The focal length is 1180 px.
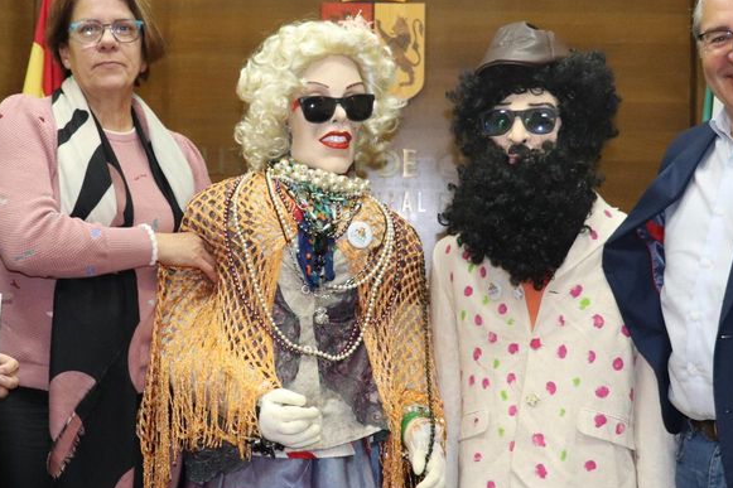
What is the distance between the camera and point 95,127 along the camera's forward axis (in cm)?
246

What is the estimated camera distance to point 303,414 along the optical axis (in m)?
2.07

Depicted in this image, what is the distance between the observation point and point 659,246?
2.26 metres

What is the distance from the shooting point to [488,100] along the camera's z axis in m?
2.44

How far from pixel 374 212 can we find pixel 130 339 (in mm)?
552

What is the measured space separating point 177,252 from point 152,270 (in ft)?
0.63

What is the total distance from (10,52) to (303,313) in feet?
7.95

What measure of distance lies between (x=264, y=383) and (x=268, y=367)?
0.04m

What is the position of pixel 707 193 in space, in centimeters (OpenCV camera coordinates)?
(62, -9, 219)

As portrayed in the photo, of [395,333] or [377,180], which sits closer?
[395,333]

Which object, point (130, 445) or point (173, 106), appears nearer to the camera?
point (130, 445)

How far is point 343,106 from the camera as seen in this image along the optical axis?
7.62 feet

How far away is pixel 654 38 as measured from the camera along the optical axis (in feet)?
13.9

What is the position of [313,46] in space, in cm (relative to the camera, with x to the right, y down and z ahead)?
(-11, -39, 234)

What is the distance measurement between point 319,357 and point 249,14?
229 cm

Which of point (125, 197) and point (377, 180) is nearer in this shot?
point (125, 197)

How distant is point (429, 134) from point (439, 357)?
1.98 metres

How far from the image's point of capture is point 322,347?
2.21 metres

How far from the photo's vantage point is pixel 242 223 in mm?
2226

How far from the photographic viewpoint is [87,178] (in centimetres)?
240

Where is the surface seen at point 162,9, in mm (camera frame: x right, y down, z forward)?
(-738, -847, 4232)
